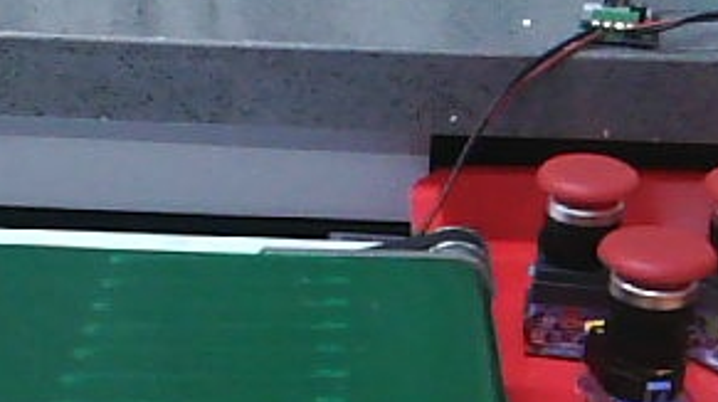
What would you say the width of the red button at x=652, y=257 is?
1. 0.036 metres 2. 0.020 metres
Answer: 1.
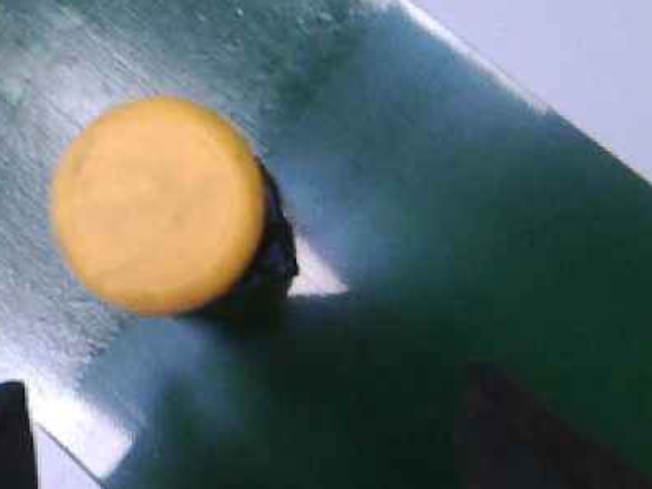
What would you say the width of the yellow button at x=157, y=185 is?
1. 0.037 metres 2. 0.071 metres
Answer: 1.
